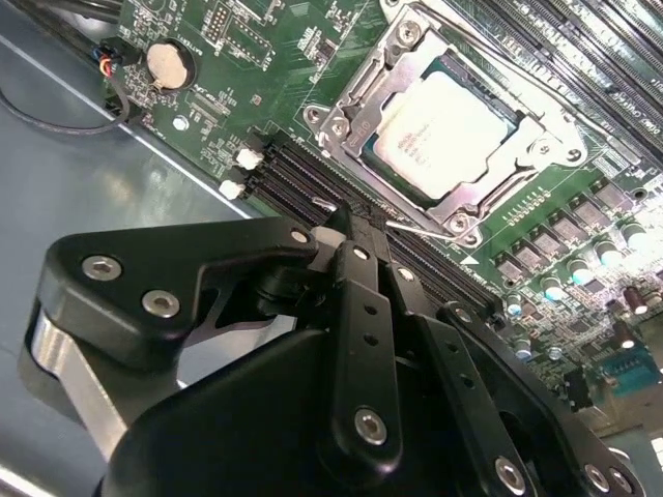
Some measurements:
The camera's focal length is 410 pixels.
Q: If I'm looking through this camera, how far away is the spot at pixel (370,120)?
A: I'd say 17.2 cm.
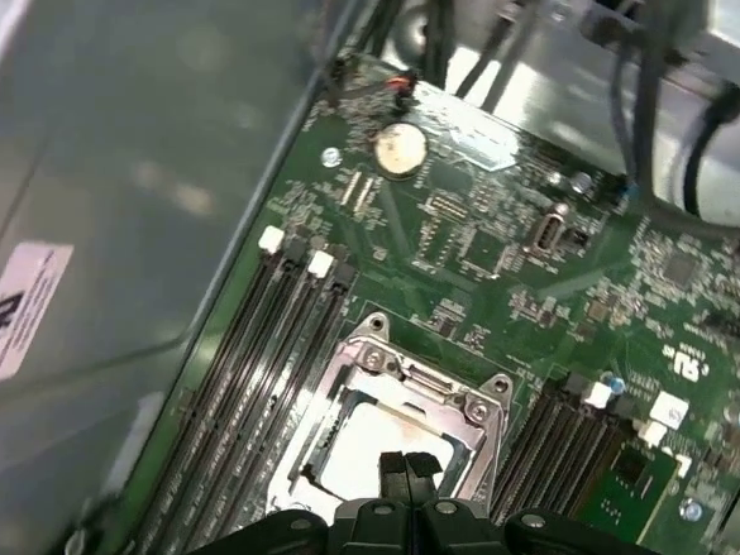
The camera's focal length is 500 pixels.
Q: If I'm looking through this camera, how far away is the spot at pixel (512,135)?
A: I'd say 20.2 cm.
